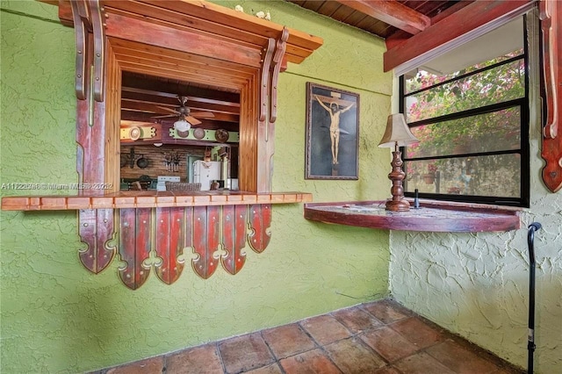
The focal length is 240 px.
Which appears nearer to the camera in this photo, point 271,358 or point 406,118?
point 271,358

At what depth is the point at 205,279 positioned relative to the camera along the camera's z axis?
1.54m

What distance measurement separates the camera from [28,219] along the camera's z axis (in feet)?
3.96

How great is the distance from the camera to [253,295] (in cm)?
167

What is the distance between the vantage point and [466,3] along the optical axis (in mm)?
1657

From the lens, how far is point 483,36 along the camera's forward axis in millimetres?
1637

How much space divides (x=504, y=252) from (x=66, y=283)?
8.24 feet

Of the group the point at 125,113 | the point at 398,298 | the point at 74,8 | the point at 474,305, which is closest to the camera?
the point at 74,8

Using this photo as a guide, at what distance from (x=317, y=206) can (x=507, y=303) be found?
128cm

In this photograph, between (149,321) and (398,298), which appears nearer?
(149,321)

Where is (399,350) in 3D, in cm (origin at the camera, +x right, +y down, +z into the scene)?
(74, 103, 150)

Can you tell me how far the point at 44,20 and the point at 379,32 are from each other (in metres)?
2.26

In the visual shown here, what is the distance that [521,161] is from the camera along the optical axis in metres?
1.45

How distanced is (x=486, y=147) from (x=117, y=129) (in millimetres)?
2409

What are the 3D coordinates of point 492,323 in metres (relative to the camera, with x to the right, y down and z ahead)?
(1.33, 0.86, 1.51)

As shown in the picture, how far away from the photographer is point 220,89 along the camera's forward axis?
2617 millimetres

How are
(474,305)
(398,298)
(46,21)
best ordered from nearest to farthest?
(46,21)
(474,305)
(398,298)

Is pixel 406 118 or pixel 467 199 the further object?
pixel 406 118

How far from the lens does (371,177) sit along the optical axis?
2.10 meters

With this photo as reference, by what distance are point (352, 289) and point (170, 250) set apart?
4.84 ft

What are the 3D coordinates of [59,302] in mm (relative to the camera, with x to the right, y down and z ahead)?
(-1165, 606, 1257)

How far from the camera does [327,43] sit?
6.15 ft

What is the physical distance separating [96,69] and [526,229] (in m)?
2.46
